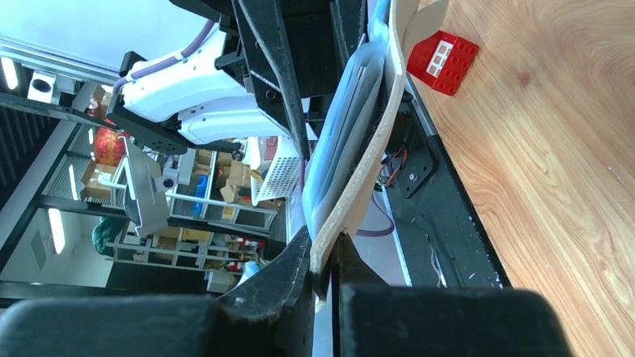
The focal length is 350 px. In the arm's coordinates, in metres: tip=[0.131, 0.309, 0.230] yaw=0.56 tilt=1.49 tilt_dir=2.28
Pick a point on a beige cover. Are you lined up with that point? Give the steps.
Beige cover: at (380, 130)
Where the gripper would land if lowered straight down: (616, 290)
Error right in the image ~ 0.054 m (measured parallel to the ground, though from here the point appears left of the landing spot)
Error up in the image ~ 0.015 m
Image right, in the arm's axes = (cos(yaw), sin(yaw)) = (cos(0.56), sin(0.56)) = (0.847, 0.531)
Image up, in the arm's axes = (-sin(yaw), cos(yaw)) = (-0.531, 0.847)
Move = error right * image right + error up * image up = 0.054 * (0.847, 0.531) + 0.015 * (-0.531, 0.847) = (0.038, 0.041) m
New position = tip + move = (0.131, 0.309) + (0.038, 0.041) = (0.169, 0.350) m
Distance to move = sqrt(0.038**2 + 0.041**2) = 0.056 m
Lined up (within 0.02 m)? 0.056 >= 0.02, so no
